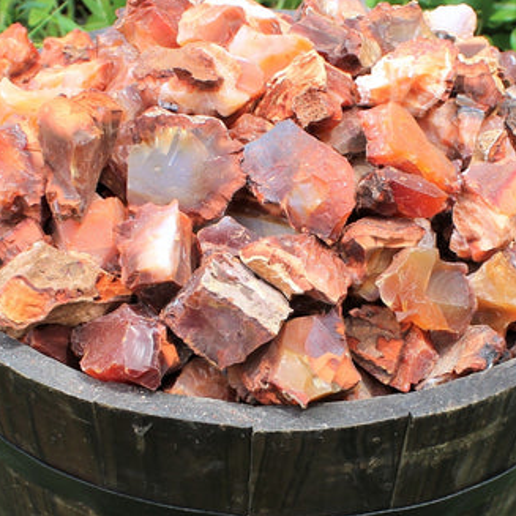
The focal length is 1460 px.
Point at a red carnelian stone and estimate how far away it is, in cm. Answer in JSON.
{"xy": [226, 311], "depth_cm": 55.2}
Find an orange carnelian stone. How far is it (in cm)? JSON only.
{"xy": [302, 179], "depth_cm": 58.2}
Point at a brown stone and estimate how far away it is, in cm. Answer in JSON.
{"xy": [48, 291], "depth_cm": 56.2}
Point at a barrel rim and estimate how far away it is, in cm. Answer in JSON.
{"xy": [322, 412], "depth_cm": 54.3}
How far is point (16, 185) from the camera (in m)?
0.599
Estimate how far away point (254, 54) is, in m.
0.641
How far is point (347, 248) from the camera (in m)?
0.586
